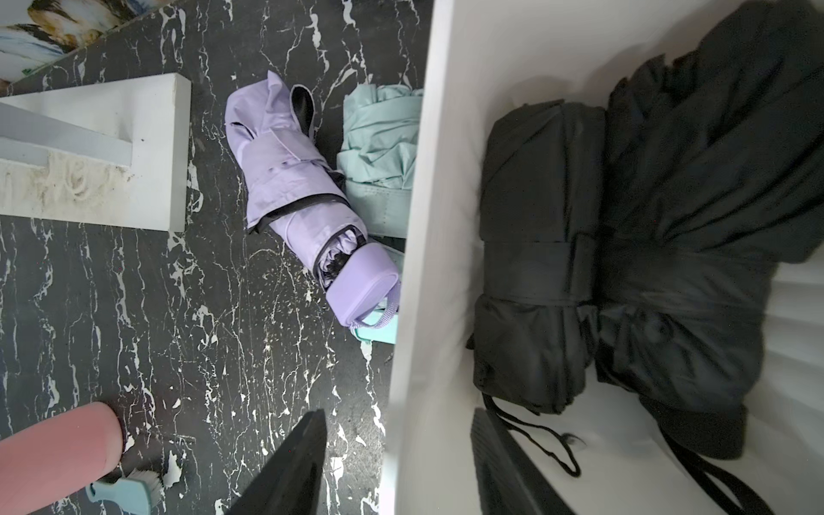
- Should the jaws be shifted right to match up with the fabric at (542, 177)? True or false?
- true
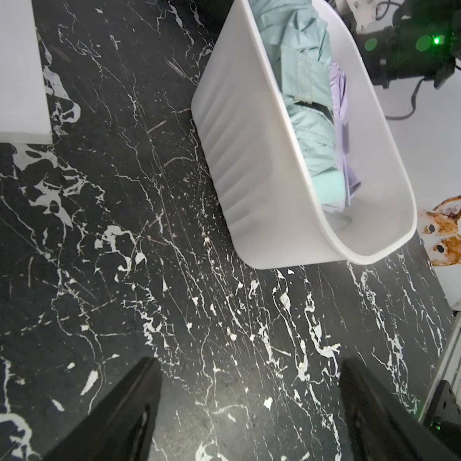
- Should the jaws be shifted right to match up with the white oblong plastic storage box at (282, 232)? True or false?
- true
